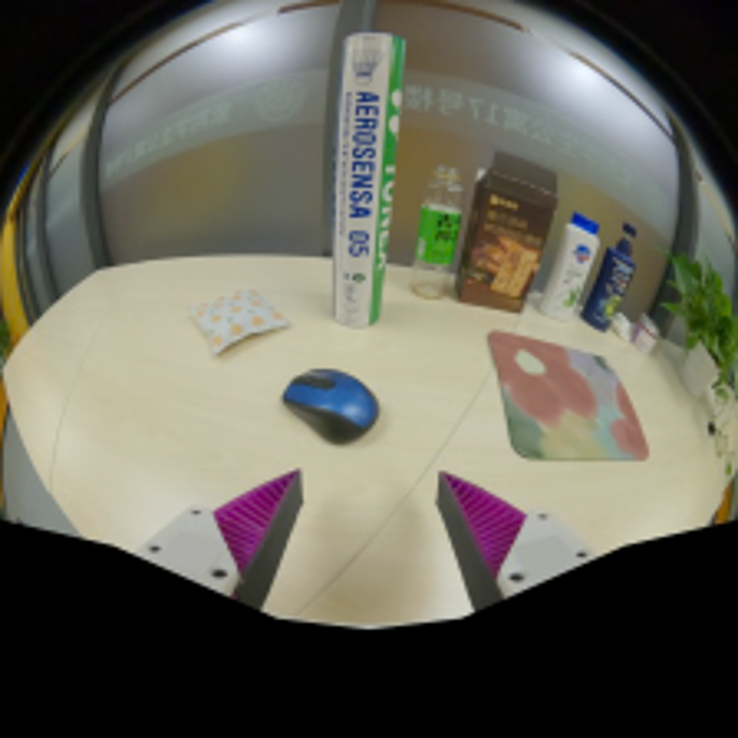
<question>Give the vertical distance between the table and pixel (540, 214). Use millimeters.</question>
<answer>179 millimeters</answer>
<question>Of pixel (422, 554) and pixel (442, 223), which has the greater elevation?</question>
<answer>pixel (442, 223)</answer>
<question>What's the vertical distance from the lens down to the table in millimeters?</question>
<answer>221 millimeters</answer>
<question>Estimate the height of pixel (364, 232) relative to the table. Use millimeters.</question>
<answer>129 millimeters</answer>
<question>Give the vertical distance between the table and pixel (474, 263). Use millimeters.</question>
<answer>73 millimeters</answer>
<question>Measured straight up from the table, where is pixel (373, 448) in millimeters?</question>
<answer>0 millimeters</answer>
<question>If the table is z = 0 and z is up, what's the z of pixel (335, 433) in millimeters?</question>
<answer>17 millimeters</answer>
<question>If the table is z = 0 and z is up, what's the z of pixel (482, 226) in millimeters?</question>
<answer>135 millimeters</answer>
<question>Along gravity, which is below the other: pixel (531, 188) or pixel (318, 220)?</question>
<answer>pixel (318, 220)</answer>
